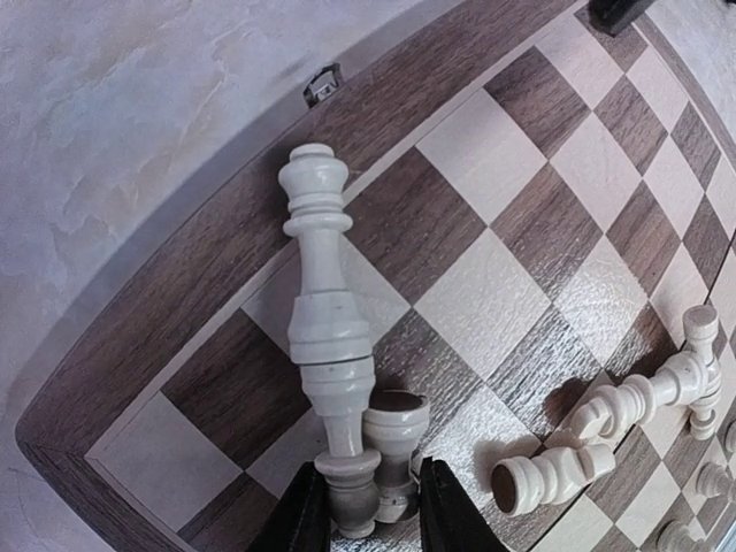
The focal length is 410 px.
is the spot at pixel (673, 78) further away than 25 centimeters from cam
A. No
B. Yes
A
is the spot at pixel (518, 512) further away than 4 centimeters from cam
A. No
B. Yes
B
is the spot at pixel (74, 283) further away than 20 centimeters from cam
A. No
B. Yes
A
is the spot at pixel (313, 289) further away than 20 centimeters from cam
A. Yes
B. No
B
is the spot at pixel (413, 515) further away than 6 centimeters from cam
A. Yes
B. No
A
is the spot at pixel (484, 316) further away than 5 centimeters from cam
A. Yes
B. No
A
